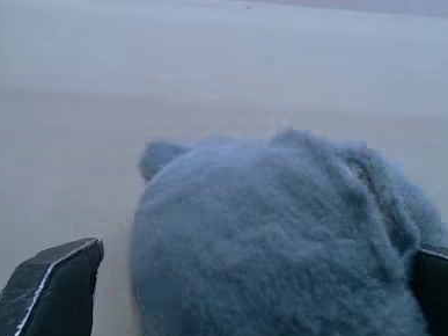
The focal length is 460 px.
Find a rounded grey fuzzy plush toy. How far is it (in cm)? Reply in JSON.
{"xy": [278, 279], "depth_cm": 8.0}
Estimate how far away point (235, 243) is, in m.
0.086
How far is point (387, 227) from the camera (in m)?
0.091
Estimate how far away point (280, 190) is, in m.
0.090
